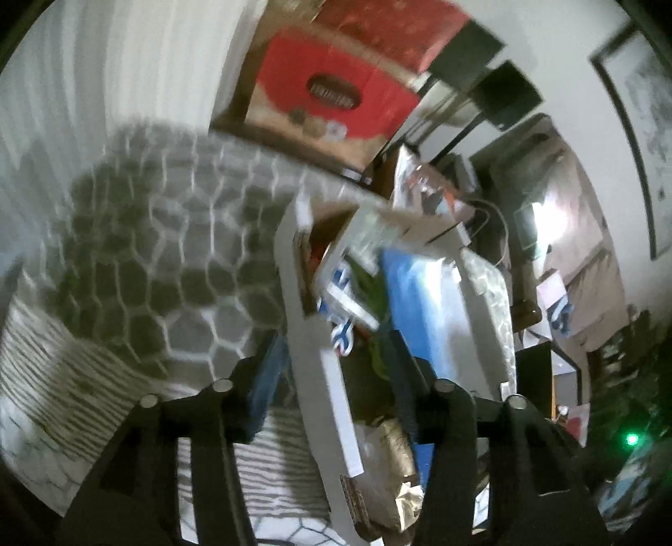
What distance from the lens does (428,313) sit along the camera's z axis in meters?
0.176

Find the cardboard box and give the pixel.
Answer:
(303, 319)

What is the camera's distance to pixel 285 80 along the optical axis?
41.3 cm

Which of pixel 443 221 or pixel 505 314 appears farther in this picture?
pixel 505 314

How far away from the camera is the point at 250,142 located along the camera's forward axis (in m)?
0.519

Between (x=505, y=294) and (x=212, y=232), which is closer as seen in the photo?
(x=212, y=232)

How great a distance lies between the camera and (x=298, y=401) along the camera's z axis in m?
0.168

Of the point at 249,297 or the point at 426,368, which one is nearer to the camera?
the point at 426,368

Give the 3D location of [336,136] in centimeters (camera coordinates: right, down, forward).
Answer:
(0.6, -30.7, 53.6)

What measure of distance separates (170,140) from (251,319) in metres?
0.201

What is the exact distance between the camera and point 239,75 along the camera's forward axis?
0.459m

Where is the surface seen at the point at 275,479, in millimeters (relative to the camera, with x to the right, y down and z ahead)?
(-40, 144, 134)

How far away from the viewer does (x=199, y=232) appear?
7.30 inches

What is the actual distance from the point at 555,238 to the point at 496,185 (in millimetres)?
345

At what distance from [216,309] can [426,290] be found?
155mm

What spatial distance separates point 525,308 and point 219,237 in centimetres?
60.4

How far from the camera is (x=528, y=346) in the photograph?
68.6 cm

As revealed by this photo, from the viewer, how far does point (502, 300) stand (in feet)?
1.170
